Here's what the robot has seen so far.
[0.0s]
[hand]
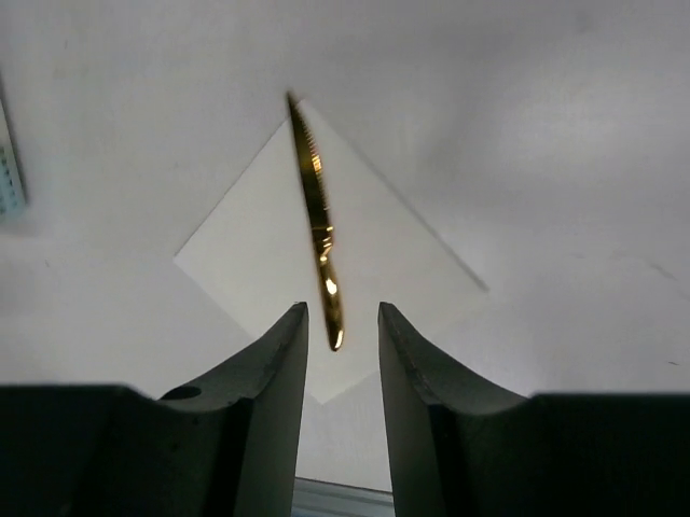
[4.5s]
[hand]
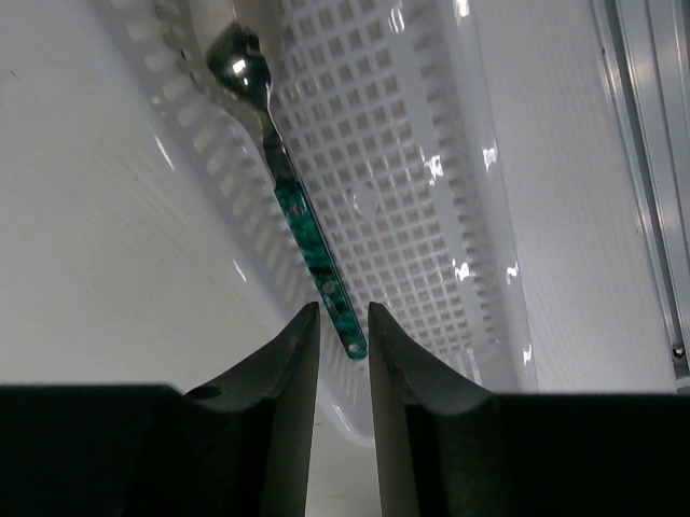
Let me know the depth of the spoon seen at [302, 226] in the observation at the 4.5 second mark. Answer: 18.6 cm or so.
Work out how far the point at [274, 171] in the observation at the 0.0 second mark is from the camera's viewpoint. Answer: Roughly 32.4 cm from the viewpoint.
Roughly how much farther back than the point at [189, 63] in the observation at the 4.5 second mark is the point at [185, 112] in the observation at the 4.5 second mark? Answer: The point at [185, 112] in the observation at the 4.5 second mark sits 2.4 cm further back.
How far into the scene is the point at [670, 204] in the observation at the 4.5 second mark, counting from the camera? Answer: The point at [670, 204] in the observation at the 4.5 second mark sits about 19.5 cm away.
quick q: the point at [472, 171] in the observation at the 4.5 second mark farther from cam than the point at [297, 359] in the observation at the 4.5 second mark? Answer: Yes
